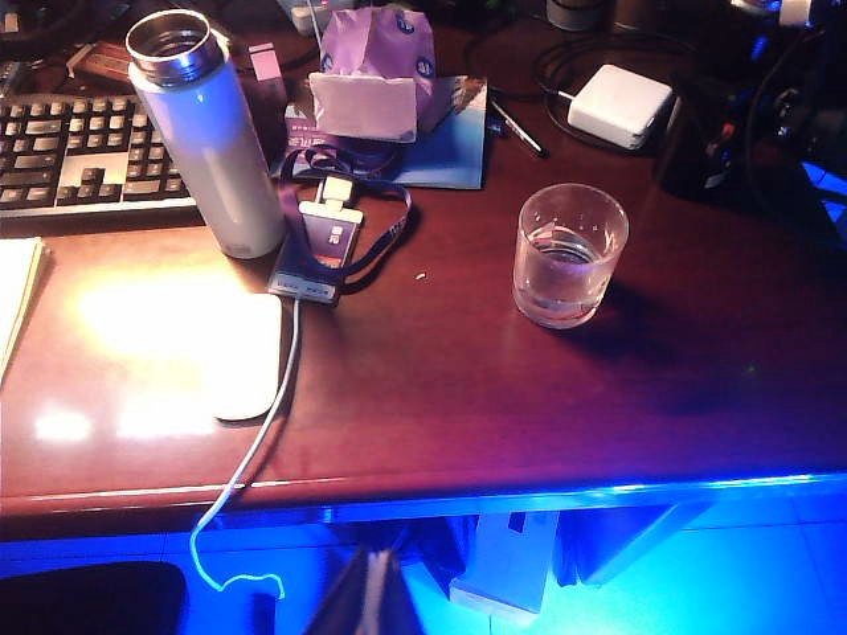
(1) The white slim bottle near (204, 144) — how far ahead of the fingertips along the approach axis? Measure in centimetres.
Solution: 36.7 centimetres.
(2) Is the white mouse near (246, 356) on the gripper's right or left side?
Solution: Left.
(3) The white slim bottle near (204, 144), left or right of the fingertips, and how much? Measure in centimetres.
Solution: 15.7 centimetres left.
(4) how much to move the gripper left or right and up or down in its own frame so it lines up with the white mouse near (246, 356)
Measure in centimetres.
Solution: 14.5 centimetres left, 18.1 centimetres down.
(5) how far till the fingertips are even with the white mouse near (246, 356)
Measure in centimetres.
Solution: 34.2 centimetres.
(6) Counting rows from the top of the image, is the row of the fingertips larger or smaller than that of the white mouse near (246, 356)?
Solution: Larger.
